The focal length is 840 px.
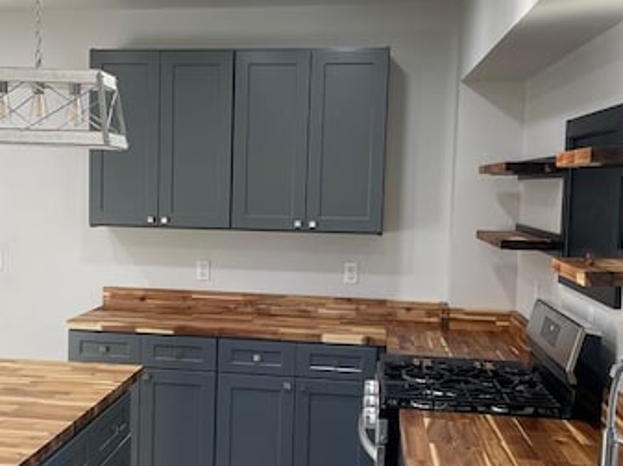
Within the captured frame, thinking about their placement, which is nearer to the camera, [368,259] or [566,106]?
[566,106]

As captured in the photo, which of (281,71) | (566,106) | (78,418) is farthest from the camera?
(281,71)

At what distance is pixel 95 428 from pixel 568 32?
194 cm

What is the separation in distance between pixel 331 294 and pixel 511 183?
1040mm

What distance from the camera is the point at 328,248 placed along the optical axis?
4.40 metres

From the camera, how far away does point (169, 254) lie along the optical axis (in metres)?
4.47

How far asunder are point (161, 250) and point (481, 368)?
195 cm

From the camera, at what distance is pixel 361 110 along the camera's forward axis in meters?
4.10

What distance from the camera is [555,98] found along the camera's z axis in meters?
3.55

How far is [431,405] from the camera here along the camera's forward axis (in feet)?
8.93

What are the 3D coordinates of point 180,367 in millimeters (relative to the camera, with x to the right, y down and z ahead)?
(-618, 631, 3915)

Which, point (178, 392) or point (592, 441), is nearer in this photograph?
point (592, 441)

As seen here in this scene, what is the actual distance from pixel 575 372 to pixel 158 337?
1946mm

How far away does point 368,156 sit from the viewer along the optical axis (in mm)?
4111

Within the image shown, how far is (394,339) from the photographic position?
384 cm

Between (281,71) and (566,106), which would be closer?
(566,106)

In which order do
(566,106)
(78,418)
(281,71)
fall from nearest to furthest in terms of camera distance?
(78,418), (566,106), (281,71)

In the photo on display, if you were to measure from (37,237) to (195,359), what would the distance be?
1.27 m

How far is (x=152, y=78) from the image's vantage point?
4.15m

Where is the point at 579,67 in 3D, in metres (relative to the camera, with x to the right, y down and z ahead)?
(0.96, -0.59, 3.18)

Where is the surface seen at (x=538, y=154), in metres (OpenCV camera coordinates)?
(0.98, -0.34, 3.81)

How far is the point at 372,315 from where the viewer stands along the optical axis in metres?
4.36

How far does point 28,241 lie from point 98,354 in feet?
3.13
